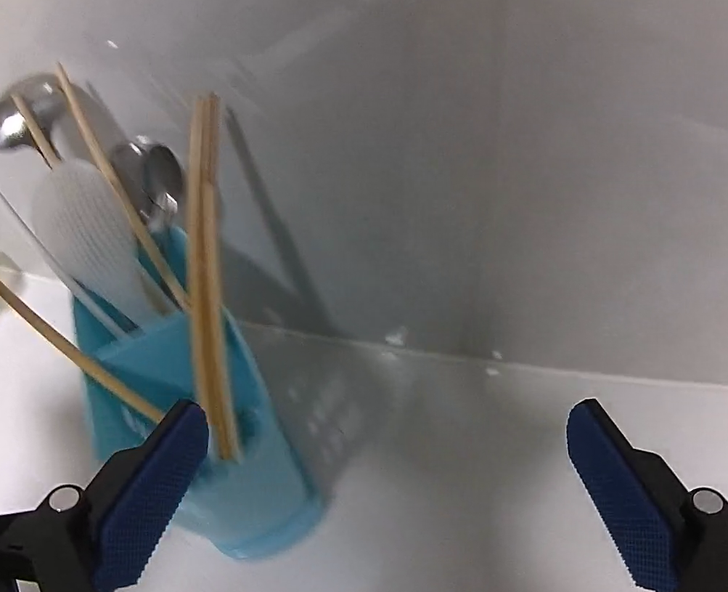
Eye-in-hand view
Question: Looking at this photo, what's the depth of the point at (324, 425)?
Answer: Approx. 11.8 inches

Question: Distance of the point at (613, 504) from the lens?
Answer: Approx. 3.2 inches

Question: I want to know how far the point at (623, 354) is from the camera.
Answer: Approx. 10.9 inches

Question: Find the real distance, not the image one, between the point at (77, 73) and the point at (613, 504).
Answer: Approx. 12.8 inches

Question: Which is farther away in this picture, the point at (318, 374) or the point at (64, 314)?
Answer: The point at (64, 314)

Question: From the camera, how far is the point at (77, 73)?
Answer: Approx. 8.3 inches

Question: I'm checking: the point at (385, 181) further than 5.9 inches from the camera? Return a boolean.
Answer: True

